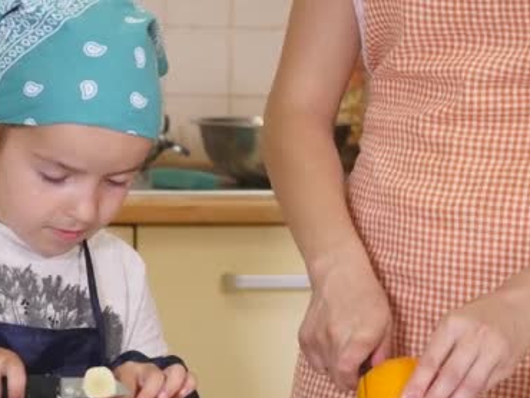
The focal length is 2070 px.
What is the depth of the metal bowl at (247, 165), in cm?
269.2
